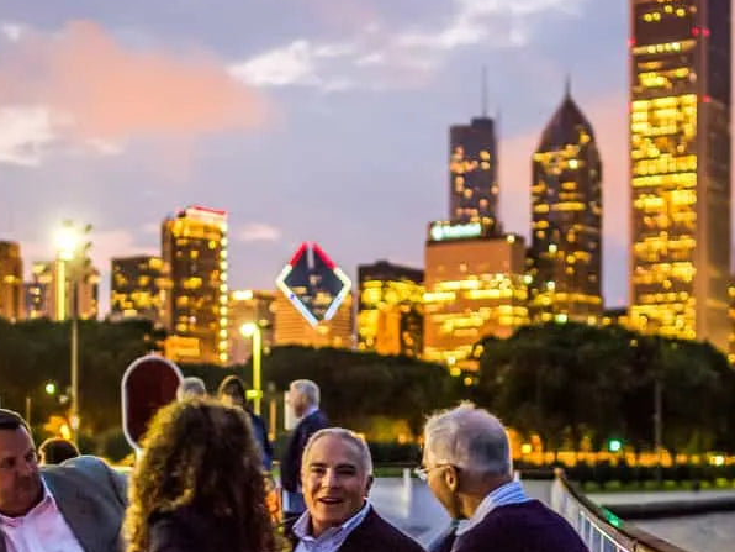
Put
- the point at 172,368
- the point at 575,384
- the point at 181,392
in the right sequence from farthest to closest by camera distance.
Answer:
the point at 575,384
the point at 172,368
the point at 181,392

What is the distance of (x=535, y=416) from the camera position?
69.1 m

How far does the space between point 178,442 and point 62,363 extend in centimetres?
7216

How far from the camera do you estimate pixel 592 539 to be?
1084 centimetres

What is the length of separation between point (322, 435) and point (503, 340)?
74312mm

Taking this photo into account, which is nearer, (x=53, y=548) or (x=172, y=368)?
(x=53, y=548)

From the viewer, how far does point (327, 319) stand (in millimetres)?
21016

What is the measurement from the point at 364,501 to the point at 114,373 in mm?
72357

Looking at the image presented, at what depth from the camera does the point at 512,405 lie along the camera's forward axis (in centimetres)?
7102

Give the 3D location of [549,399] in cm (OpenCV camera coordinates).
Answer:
(800, 542, 7033)

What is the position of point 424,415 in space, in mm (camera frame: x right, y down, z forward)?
(227, 551, 6325)

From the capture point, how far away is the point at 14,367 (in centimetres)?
7440

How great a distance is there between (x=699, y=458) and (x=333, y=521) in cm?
7085

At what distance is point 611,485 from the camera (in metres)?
51.0

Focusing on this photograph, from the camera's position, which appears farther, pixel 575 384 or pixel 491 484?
pixel 575 384

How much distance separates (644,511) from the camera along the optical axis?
38.9 meters

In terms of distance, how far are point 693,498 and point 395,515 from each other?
983 inches

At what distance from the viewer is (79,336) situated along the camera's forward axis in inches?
3126

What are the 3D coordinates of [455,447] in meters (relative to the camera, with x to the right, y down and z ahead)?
(0.25, 0.49, 4.60)

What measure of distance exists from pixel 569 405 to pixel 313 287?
5093 centimetres

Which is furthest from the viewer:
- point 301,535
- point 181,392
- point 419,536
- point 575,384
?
point 575,384

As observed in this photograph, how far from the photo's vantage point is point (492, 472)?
4.57 metres

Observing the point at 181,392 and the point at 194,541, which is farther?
the point at 181,392
